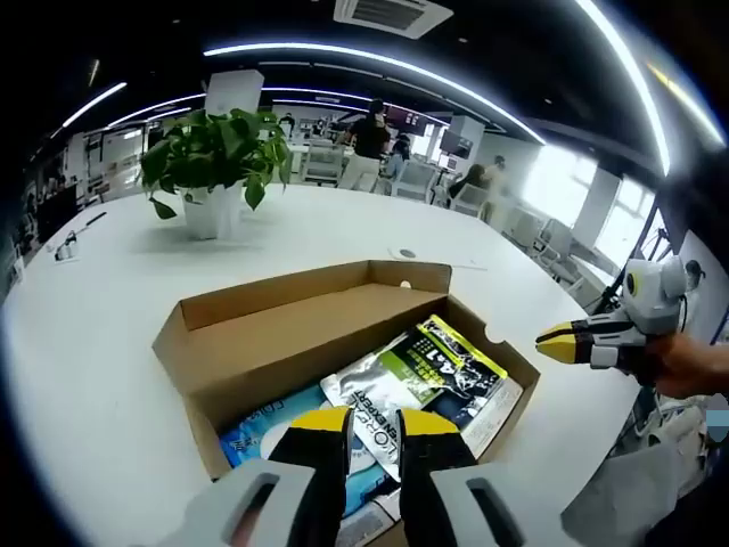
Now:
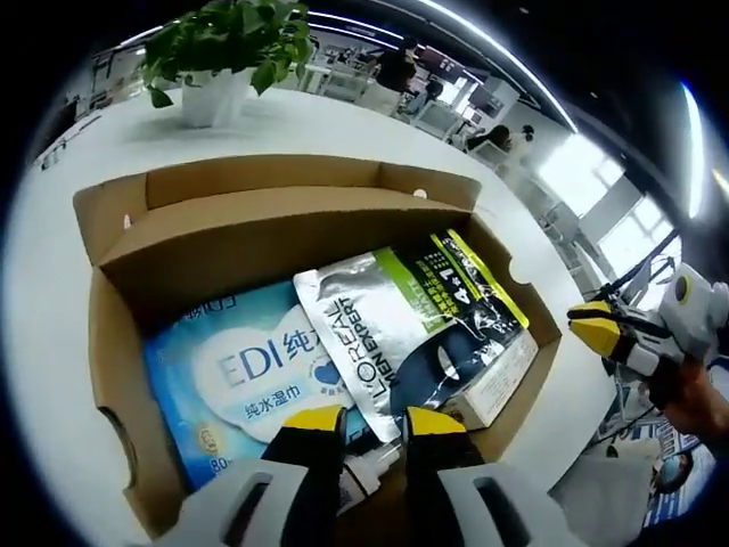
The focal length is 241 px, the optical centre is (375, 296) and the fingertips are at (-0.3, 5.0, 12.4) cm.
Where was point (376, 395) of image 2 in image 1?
[390, 452]
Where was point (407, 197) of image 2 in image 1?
[394, 292]
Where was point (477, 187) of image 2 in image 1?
[448, 270]
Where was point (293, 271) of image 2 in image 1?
[319, 377]
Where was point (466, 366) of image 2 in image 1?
[456, 420]
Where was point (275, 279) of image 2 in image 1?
[308, 385]
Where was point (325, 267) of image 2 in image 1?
[341, 370]
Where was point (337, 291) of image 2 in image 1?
[352, 386]
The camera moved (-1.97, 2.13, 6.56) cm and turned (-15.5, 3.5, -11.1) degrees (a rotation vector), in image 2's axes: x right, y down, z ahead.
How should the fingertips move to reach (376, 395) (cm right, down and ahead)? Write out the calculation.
In image 1: (390, 452)
Lens distortion: too large to triangulate
Depth ≈ 13.0 cm
Right of the camera ≈ 0.1 cm
Down from the camera ≈ 5.7 cm
Offset = (right, down, depth) − fingertips = (0.1, 5.7, 13.0) − (-0.3, 5.0, 12.4) = (0.4, 0.7, 0.6) cm
Between the fingers? maybe
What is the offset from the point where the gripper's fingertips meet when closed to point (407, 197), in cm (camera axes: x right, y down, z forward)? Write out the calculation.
In image 1: (394, 292)
Lens distortion: too large to triangulate
Depth ≈ 23.5 cm
Right of the camera ≈ 3.4 cm
Down from the camera ≈ -10.3 cm
Offset = (right, down, depth) − fingertips = (3.4, -10.3, 23.5) − (-0.3, 5.0, 12.4) = (3.7, -15.3, 11.1) cm
Between the fingers? no
